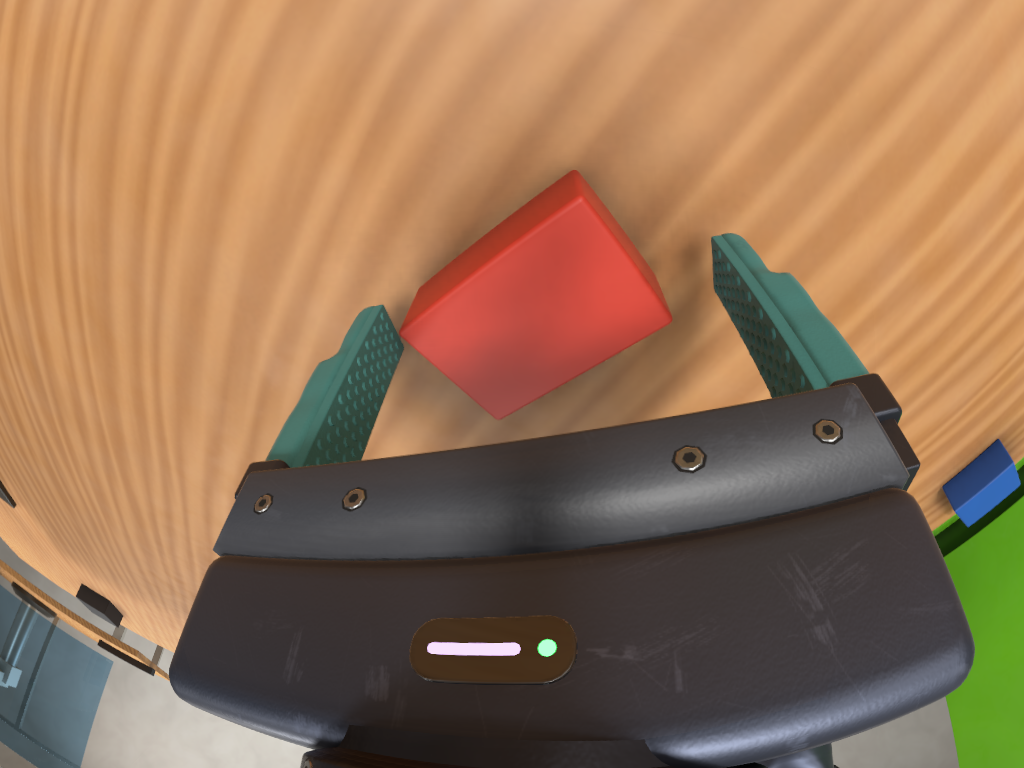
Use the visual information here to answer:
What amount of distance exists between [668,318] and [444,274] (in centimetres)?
8.2

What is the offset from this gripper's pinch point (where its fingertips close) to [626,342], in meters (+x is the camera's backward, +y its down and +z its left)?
(-0.006, 0.016, -0.028)

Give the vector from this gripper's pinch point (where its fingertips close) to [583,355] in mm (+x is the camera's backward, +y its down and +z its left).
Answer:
(-11, 20, -14)

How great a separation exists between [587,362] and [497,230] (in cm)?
5.7

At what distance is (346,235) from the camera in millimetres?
171

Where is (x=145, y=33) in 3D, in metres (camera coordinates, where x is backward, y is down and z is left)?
(-0.106, -0.142, 0.149)

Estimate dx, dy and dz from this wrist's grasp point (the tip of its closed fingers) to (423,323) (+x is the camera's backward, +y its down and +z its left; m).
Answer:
(-0.007, 0.009, 0.042)

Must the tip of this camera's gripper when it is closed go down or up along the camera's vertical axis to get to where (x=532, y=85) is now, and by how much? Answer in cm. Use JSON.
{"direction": "up", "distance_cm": 6.8}

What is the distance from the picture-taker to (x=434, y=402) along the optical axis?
0.746 feet

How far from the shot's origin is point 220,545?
0.068 m

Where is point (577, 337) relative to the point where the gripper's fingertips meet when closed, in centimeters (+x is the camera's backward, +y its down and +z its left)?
(-0.6, 1.4, -1.1)

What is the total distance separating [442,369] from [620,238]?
3.08 inches

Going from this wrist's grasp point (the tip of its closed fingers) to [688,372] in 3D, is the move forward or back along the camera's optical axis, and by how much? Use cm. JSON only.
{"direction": "forward", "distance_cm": 5.5}

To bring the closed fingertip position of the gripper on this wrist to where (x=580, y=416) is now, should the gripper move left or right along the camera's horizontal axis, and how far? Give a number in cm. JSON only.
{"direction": "right", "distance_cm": 2.3}

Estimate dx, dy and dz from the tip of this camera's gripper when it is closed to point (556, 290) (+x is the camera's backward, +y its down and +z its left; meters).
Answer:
(0.005, 0.000, -0.003)

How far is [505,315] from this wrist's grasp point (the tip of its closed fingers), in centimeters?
1.6

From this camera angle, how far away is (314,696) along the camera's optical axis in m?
0.044

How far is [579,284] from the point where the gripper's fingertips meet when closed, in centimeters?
1.2

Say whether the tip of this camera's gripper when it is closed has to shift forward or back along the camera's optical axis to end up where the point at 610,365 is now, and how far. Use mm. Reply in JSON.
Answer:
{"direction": "forward", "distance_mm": 56}

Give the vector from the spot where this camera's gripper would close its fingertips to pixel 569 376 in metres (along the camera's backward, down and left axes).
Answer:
(-0.018, 0.027, -0.009)
